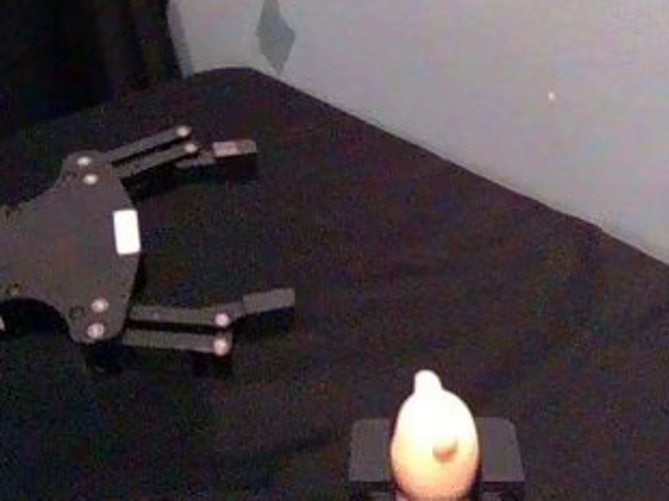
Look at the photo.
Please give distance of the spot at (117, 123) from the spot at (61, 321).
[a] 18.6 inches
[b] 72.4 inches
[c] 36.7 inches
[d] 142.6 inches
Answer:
[a]
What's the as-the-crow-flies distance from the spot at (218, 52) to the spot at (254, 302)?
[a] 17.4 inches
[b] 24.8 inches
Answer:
[b]
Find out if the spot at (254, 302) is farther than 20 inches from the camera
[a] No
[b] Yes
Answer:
[a]
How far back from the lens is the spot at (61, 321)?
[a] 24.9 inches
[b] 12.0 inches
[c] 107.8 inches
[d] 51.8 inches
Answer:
[b]
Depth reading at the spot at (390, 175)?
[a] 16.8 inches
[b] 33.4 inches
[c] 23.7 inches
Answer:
[c]
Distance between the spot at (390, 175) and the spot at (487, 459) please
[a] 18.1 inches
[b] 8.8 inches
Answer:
[a]
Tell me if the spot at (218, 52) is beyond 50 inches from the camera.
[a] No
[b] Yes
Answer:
[a]
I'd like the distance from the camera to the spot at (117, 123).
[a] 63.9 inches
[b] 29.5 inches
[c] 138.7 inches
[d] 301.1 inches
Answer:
[b]
